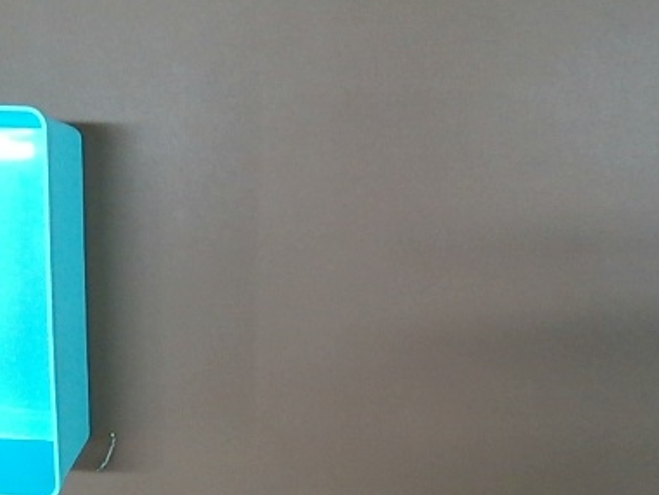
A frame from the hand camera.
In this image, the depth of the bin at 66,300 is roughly 569 mm.
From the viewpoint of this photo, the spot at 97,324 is 623 mm away.
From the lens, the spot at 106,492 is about 642 mm away.
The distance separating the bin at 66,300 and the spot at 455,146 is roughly 367 mm.
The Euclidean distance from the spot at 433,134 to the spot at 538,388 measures 258 mm.
